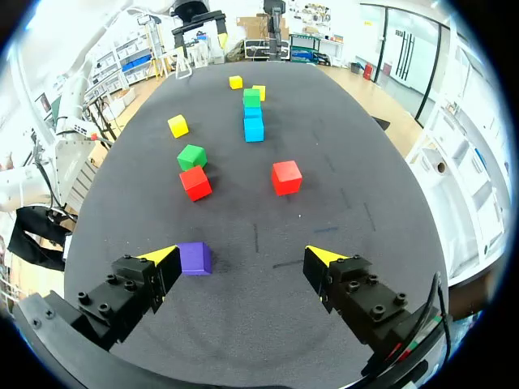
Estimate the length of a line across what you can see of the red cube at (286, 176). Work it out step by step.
Physical size ≈ 4.0 cm
Edge pixels: (283, 162), (290, 193)
Size in the image = √((290 − 283)² + (193 − 162)²) = 32 px
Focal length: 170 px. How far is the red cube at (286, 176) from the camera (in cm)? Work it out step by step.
Depth = focal length × physical size / size in the image = 170 × 4.0 / 32 = 21.2 cm
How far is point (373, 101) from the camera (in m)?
2.010
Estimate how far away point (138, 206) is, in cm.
22.0
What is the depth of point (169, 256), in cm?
9.3
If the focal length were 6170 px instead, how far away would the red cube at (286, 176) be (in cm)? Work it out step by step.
Depth = focal length × physical size / size in the image = 6170 × 4.0 / 32 = 771.2 cm
